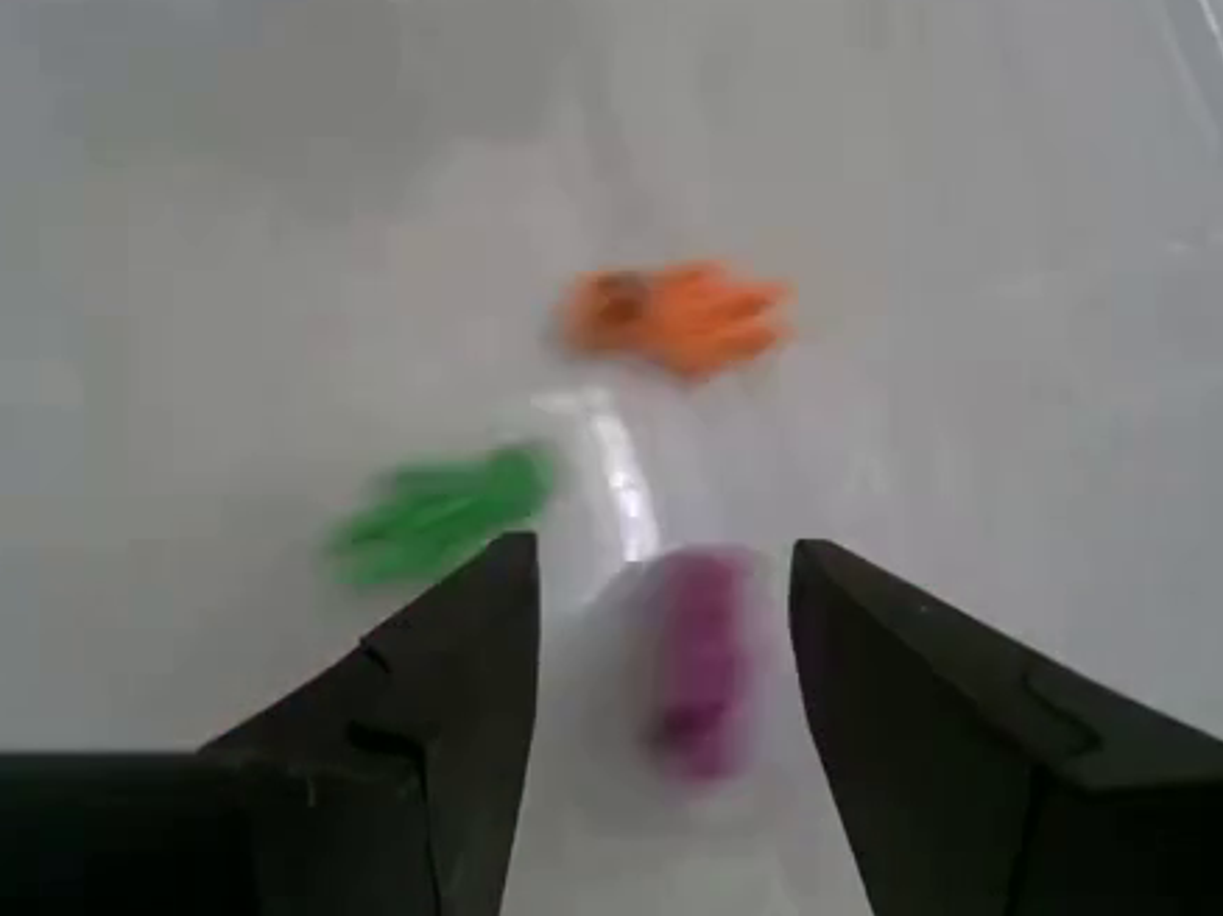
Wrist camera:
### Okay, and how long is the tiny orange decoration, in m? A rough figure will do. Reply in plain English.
It's 0.03 meters long.

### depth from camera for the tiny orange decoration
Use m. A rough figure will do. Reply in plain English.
Somewhere near 0.14 meters.

